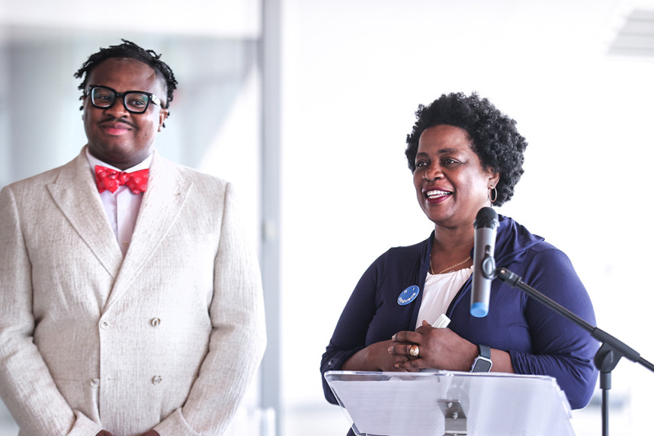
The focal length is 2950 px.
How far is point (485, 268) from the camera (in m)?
5.438
